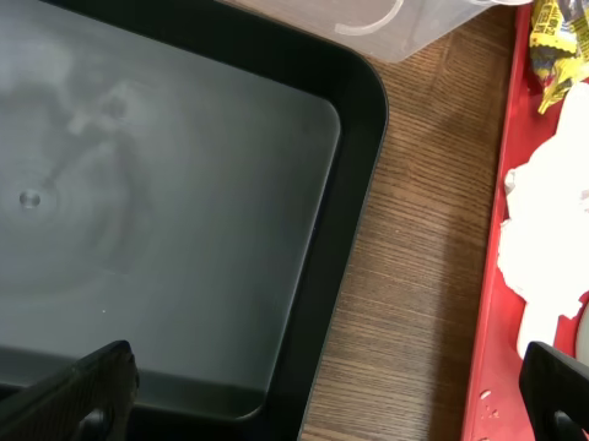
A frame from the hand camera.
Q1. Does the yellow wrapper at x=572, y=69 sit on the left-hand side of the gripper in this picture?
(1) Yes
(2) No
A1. (2) No

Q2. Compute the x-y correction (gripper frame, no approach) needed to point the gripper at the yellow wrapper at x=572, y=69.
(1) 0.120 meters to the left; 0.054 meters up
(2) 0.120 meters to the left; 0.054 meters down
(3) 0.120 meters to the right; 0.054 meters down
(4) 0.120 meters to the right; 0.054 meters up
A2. (4) 0.120 meters to the right; 0.054 meters up

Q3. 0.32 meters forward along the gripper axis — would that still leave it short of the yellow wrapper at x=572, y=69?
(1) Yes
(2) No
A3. (2) No

